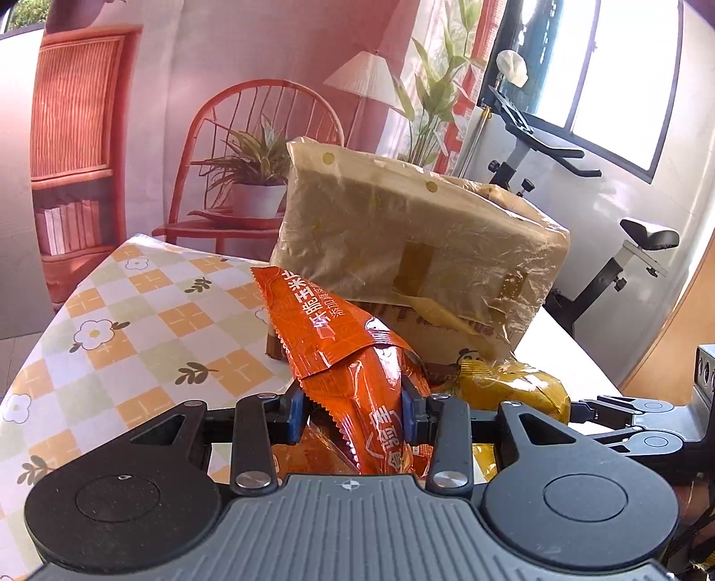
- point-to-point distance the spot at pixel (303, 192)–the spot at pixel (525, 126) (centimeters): 131
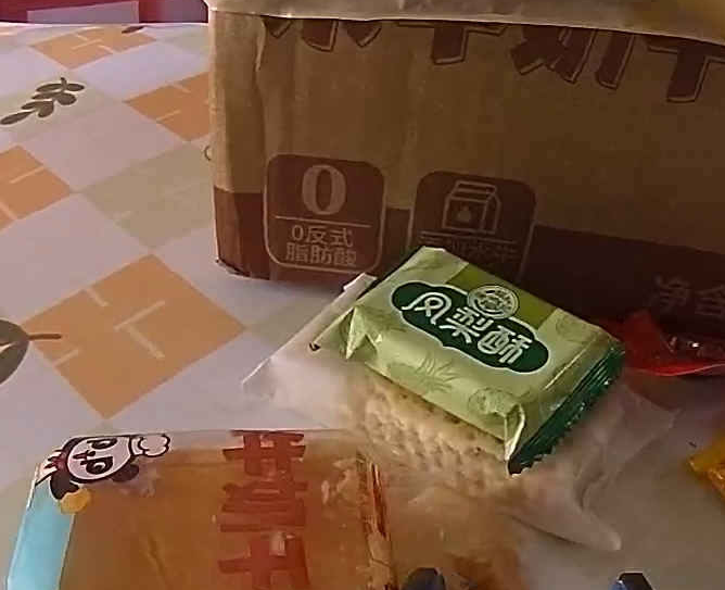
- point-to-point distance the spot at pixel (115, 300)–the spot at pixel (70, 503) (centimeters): 12
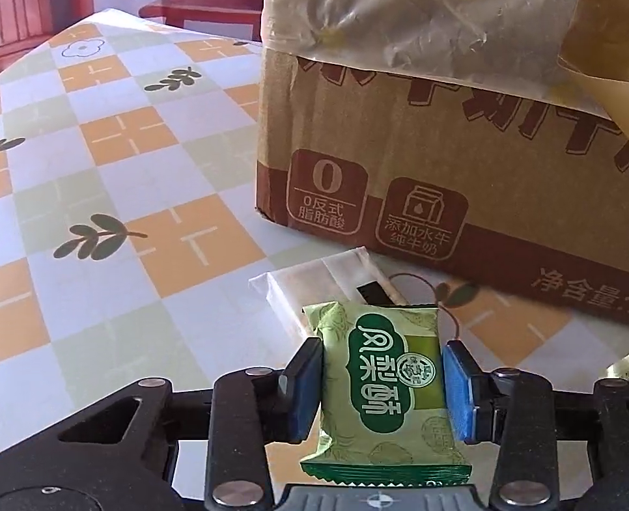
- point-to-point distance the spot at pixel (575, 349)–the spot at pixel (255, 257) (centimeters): 16
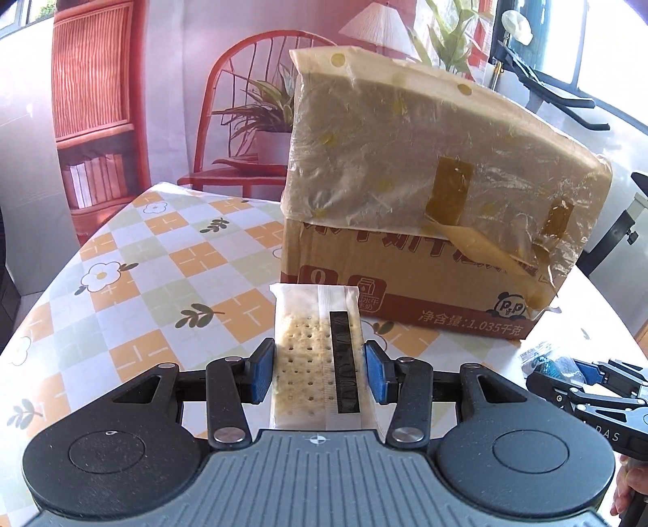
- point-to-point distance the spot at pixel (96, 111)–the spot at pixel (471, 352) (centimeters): 73
